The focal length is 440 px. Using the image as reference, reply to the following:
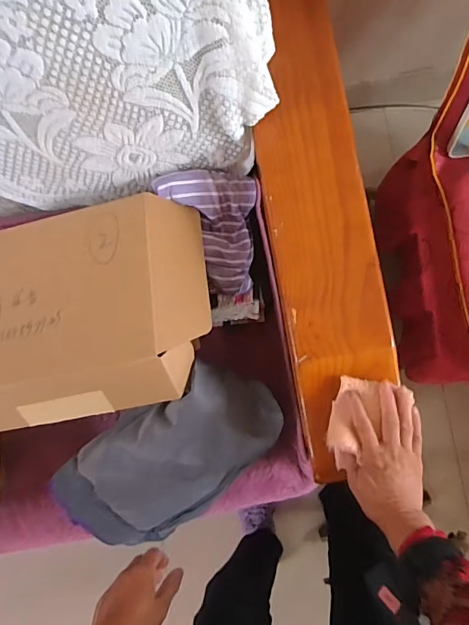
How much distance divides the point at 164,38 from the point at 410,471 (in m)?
0.579

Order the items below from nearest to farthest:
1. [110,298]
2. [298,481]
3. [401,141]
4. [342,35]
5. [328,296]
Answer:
[328,296] < [110,298] < [298,481] < [342,35] < [401,141]

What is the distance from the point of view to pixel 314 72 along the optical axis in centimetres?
60.2

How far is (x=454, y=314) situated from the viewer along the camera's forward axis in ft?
2.501

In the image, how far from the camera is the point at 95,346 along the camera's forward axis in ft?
2.157

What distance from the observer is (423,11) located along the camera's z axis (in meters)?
0.837

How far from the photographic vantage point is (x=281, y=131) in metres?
0.609

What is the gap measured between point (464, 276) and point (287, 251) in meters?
0.340

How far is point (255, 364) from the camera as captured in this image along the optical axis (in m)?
0.788

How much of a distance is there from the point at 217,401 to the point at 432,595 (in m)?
0.357

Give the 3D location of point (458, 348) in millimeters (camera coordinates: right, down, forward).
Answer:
(413, 67, 775)

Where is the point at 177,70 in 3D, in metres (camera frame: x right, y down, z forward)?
(-0.067, -0.290, 0.517)

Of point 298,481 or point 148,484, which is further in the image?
point 298,481

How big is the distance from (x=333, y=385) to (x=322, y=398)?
0.94 inches

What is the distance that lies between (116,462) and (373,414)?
0.390m

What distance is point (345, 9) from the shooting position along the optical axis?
31.49 inches

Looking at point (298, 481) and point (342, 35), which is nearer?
point (298, 481)

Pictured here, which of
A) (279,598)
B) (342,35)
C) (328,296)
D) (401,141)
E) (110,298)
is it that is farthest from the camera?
(401,141)

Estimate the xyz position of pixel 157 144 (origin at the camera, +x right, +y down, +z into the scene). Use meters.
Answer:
(-0.109, -0.243, 0.628)

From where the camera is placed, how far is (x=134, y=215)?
66.9cm

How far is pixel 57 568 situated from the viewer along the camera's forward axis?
1.963 m

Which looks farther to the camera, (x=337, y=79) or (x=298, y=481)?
(x=298, y=481)

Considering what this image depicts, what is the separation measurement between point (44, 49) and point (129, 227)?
0.829 ft
